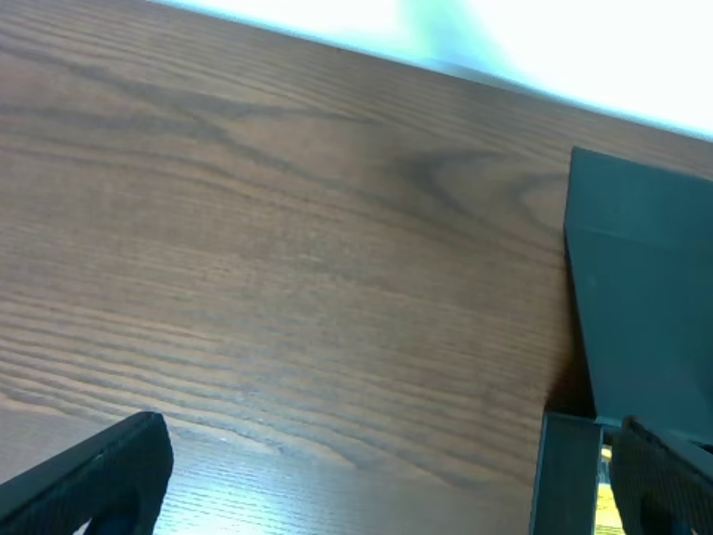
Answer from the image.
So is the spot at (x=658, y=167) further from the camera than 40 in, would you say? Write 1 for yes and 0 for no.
0
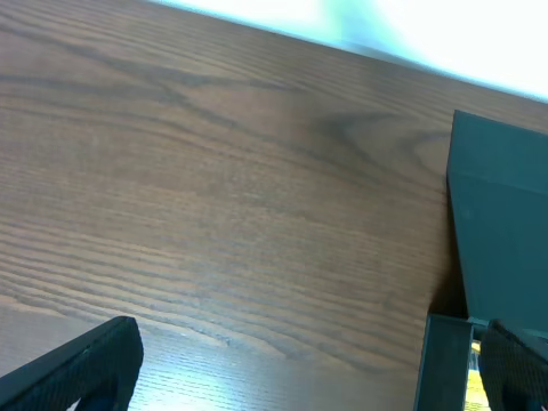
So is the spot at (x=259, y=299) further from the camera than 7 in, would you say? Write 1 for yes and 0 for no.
1
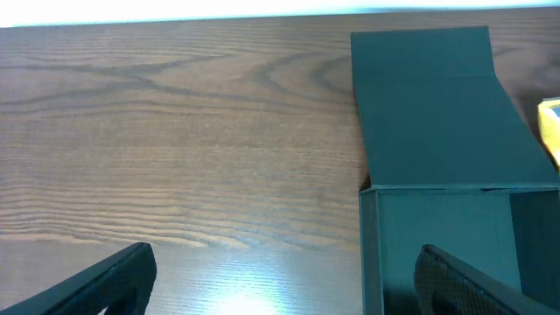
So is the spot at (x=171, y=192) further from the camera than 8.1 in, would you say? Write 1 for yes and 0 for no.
1
